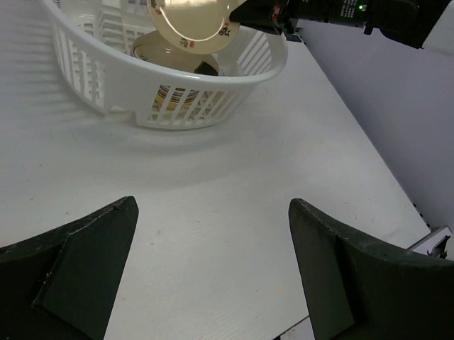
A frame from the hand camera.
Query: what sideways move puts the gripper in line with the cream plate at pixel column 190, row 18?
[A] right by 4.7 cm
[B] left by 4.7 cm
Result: B
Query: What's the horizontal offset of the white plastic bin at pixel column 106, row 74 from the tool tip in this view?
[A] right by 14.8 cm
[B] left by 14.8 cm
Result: B
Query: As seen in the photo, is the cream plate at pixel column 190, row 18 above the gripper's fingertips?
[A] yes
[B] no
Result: A
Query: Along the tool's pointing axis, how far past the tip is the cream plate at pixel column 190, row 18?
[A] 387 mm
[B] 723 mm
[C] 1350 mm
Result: A
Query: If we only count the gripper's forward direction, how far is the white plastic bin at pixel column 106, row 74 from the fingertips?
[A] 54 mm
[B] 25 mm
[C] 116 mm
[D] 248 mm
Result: D
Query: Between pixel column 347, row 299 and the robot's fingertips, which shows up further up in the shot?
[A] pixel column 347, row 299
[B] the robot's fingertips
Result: B
